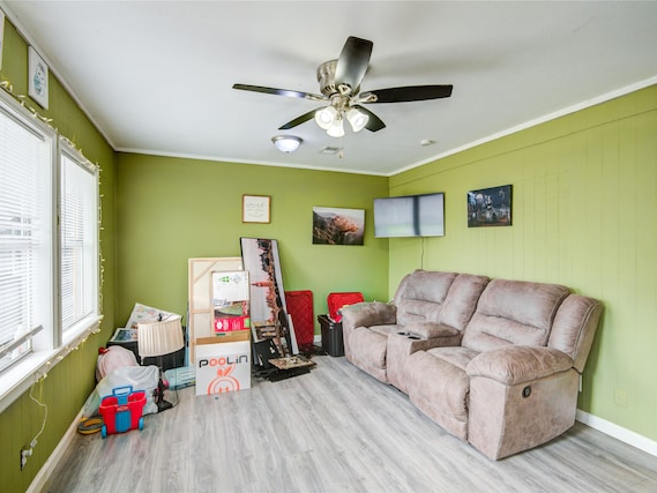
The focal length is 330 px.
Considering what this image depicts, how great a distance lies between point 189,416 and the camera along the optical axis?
2738mm

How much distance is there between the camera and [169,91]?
2.41 m

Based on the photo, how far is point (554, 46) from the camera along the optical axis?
191cm

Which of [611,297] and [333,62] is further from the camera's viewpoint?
[611,297]

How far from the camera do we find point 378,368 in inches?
131

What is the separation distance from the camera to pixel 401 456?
2.25 meters

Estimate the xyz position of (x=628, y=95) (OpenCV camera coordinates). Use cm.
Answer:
(218, -110, 243)

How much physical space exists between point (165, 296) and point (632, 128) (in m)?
4.72

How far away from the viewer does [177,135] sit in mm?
3373

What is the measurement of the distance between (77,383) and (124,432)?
522mm

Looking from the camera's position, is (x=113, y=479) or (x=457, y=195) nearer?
(x=113, y=479)

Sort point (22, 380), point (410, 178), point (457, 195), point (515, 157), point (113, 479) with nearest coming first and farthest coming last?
1. point (22, 380)
2. point (113, 479)
3. point (515, 157)
4. point (457, 195)
5. point (410, 178)

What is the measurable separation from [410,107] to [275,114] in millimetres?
1148

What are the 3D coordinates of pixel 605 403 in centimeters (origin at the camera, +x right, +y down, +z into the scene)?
(212, 120, 255)

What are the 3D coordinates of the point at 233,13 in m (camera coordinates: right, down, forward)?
(-0.47, -1.16, 1.61)

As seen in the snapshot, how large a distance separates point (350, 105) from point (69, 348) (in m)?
2.49

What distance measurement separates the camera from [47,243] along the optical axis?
77.1 inches

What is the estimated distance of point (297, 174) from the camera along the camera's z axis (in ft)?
15.3

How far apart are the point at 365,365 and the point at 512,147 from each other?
2.67 meters

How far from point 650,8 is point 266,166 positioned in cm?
376

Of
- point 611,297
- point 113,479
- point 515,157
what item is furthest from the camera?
point 515,157

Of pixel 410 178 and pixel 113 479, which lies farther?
pixel 410 178

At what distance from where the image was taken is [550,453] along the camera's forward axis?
230 cm
